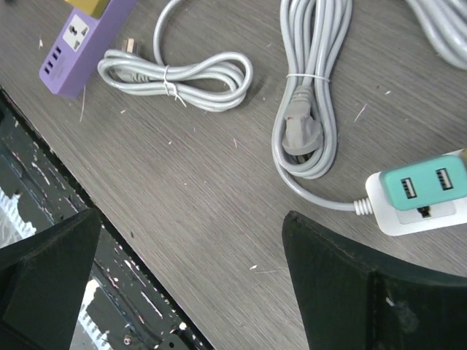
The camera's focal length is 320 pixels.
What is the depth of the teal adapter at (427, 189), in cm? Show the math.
Physical size ≈ 2.6 cm
Endpoints: (420, 162), (432, 204)
Apparent size = √((432 - 420)² + (204 - 162)²) = 44 px
Depth = focal length · physical size / apparent size = 320 · 2.6 / 44 = 18.9 cm
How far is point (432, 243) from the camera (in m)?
0.24
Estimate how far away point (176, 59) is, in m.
0.35
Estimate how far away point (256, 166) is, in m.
0.31
